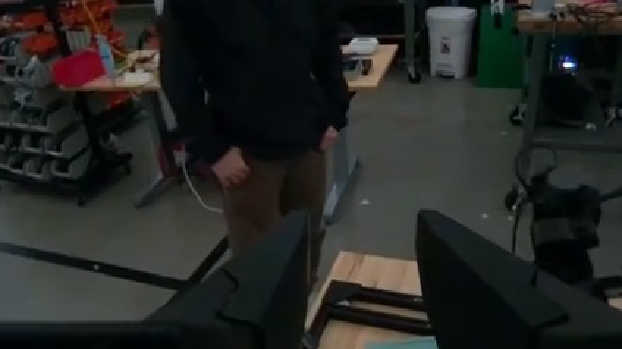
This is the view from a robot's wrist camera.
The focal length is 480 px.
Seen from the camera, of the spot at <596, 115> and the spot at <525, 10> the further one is the spot at <596, 115>.
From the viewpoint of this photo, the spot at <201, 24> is 3.9 feet away.
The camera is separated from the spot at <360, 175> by 10.4 feet.
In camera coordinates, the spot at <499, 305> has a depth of 0.2 feet.
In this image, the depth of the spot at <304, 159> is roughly 4.9 feet.
